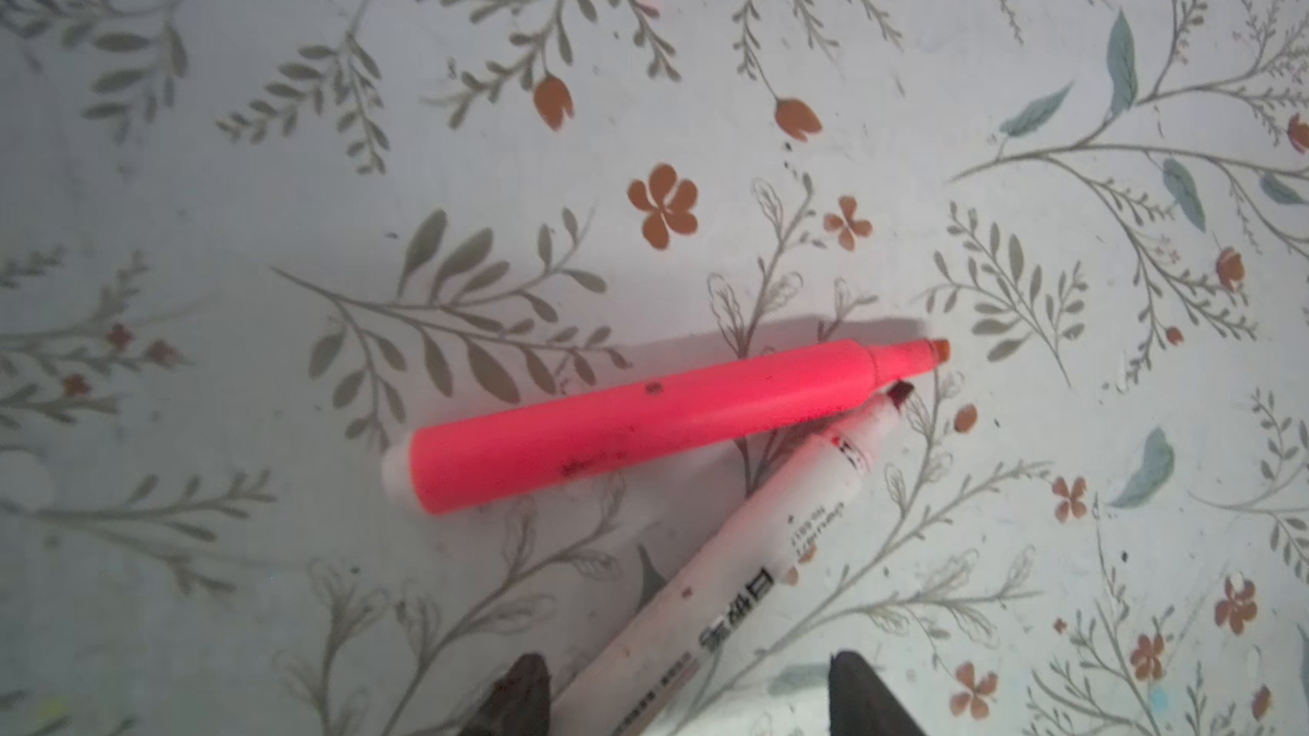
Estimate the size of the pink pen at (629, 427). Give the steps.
Physical size ≈ 12.3 cm
Endpoints: (384, 481), (946, 359)
Size in the image = √((946 − 384)² + (481 − 359)²) = 575 px
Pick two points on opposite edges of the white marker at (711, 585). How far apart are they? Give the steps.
Physical size ≈ 1.5 cm
Endpoints: (687, 563), (744, 617)
Size in the image = √((744 − 687)² + (617 − 563)²) = 79 px
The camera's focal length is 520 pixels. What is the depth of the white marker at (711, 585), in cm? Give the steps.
Depth = focal length × physical size ÷ size in the image = 520 × 1.5 ÷ 79 = 9.9 cm
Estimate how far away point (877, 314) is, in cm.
12.8
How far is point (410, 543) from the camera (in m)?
0.103
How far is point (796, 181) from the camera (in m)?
0.124
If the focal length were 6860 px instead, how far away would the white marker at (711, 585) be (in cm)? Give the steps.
Depth = focal length × physical size ÷ size in the image = 6860 × 1.5 ÷ 79 = 130.3 cm
